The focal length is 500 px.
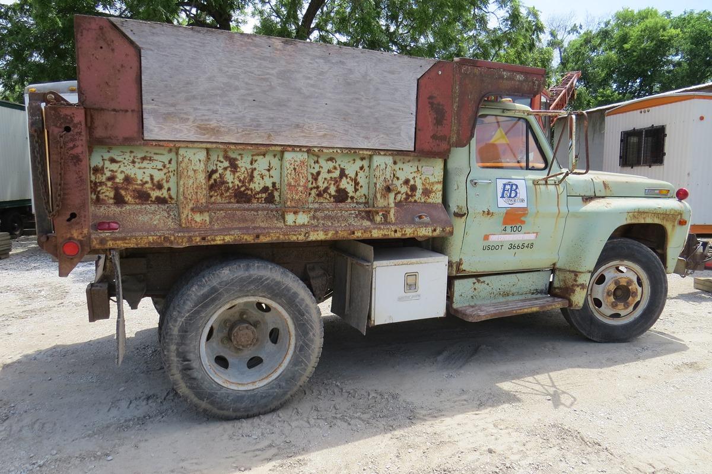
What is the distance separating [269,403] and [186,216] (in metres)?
1.46

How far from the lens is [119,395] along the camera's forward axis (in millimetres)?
3918

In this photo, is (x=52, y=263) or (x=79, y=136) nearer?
(x=79, y=136)

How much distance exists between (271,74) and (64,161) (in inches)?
56.5

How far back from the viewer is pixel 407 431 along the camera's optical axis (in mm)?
3400

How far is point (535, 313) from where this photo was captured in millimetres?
6266

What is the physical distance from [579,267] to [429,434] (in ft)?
8.05

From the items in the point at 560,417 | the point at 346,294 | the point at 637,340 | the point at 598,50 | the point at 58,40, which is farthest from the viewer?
the point at 598,50

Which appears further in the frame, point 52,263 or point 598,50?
point 598,50

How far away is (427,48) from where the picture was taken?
40.7ft

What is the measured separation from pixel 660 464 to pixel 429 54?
11.1 m

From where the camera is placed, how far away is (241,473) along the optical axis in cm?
295

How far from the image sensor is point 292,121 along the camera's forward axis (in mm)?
3570

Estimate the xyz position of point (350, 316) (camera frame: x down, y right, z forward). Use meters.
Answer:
(0.68, -0.04, 4.32)

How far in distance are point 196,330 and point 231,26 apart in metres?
13.3

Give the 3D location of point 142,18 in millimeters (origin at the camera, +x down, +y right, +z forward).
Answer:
(-4453, -4351, 10195)

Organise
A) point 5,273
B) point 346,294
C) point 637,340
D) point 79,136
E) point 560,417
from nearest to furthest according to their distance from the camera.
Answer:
1. point 79,136
2. point 560,417
3. point 346,294
4. point 637,340
5. point 5,273

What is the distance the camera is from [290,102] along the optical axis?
11.7 ft

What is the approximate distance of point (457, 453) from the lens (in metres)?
3.15

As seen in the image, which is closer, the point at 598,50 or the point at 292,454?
the point at 292,454

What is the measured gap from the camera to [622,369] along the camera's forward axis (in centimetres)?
449

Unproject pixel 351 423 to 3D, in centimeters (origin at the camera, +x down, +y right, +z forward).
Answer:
(131, -3, 351)

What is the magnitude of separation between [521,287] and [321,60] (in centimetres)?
284
